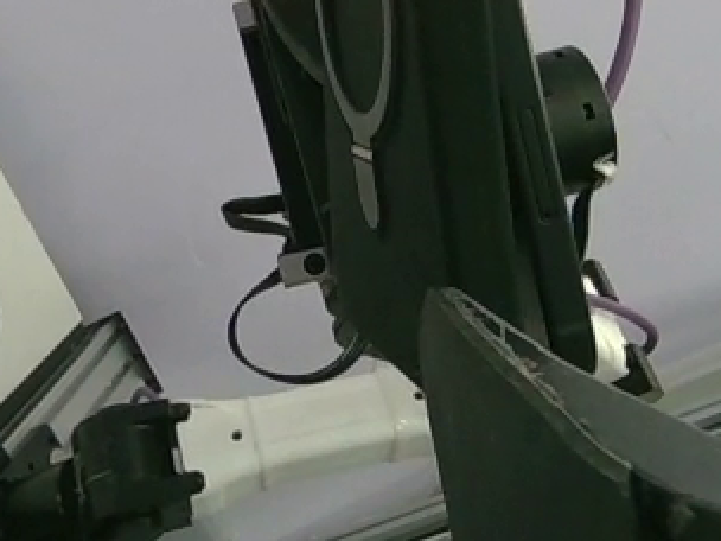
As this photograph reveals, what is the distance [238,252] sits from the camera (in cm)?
88.7

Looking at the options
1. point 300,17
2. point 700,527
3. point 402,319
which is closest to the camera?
point 700,527

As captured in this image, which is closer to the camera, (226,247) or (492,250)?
(492,250)

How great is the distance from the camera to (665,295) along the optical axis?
3.018ft

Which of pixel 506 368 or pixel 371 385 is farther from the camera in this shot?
pixel 371 385

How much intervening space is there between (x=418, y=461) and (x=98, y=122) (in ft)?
1.429

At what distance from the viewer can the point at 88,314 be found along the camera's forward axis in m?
0.902

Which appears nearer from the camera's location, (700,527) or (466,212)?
(700,527)

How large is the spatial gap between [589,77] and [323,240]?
0.459 feet

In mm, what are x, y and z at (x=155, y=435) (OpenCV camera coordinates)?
(-128, 102, 577)

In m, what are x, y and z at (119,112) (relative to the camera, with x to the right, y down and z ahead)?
(-0.223, -0.146, 0.839)

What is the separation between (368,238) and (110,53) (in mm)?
703

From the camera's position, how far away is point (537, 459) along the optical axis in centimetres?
9.7

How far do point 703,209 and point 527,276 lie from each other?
2.601ft

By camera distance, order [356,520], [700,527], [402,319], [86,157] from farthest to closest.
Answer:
[356,520]
[86,157]
[402,319]
[700,527]

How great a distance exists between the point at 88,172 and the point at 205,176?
0.111m

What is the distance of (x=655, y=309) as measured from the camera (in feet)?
3.033

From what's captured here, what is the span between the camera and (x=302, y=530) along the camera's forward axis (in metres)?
0.934

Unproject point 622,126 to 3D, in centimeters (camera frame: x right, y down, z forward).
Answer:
(23.3, -13.0, 86.5)

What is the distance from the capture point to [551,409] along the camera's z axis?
0.321 ft

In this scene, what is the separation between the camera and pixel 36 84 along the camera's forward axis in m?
0.829

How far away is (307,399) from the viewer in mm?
606
